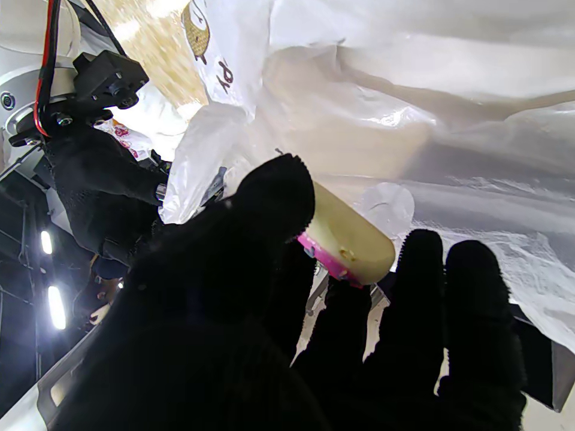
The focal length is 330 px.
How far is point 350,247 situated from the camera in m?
0.111

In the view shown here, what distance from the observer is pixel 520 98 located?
231 mm

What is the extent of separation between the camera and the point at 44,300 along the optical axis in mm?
4206

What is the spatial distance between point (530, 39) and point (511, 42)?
0.44 inches

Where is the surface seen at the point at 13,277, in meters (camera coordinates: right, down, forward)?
(-3.481, 0.790, 4.210)

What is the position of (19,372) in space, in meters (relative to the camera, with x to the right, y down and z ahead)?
(-2.682, 1.575, 3.288)

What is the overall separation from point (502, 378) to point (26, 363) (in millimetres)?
4614

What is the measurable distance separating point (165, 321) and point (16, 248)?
19.720ft

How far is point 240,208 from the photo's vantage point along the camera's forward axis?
2.84 inches

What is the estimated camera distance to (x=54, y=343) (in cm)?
391.8

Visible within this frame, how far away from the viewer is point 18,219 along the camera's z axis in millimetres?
5027

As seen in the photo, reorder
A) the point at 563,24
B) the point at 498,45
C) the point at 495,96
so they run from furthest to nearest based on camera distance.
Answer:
the point at 495,96 → the point at 498,45 → the point at 563,24

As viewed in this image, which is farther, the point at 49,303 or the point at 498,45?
the point at 49,303

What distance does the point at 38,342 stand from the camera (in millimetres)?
3856

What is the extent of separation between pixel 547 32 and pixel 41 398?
132.8 cm

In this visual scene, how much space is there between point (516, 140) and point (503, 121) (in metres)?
0.019

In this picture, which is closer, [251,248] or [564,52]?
[251,248]

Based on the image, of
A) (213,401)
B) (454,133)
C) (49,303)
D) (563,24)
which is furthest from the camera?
(49,303)

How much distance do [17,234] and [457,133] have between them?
611.9cm

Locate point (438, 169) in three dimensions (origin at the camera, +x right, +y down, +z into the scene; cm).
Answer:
(13.3, -4.1, 28.5)

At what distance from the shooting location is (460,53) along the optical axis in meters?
0.236

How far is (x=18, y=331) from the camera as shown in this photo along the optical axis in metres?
3.667

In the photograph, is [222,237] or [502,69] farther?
[502,69]
